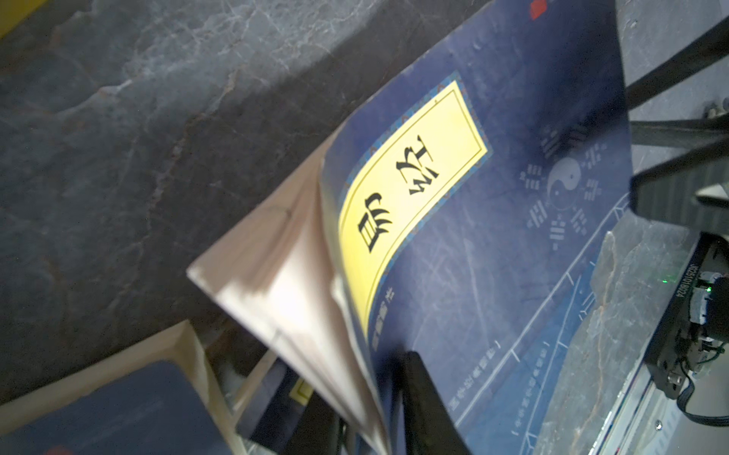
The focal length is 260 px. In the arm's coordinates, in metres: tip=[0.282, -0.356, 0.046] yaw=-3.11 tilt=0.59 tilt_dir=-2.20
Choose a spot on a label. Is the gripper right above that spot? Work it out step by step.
Label: at (434, 149)
Spot straight below the gripper: (367, 372)
Error right in the picture ≈ 0.025 m
Error up in the picture ≈ 0.077 m
Picture right, in the arm's axes = (cos(yaw), sin(yaw)) = (cos(-3.11), sin(-3.11)) = (-1.000, -0.032)
Picture up, in the arm's axes = (-sin(yaw), cos(yaw)) = (0.032, -1.000)
Move = error right × picture right + error up × picture up = 0.025 × (-1.000, -0.032) + 0.077 × (0.032, -1.000) = (-0.023, -0.078) m
New position = tip + move = (0.282, -0.356) + (-0.023, -0.078) = (0.259, -0.434) m
Distance to move = √((-0.023)² + (-0.078)²) = 0.081 m
Lined up (within 0.02 m)? 0.081 ≥ 0.02, so no
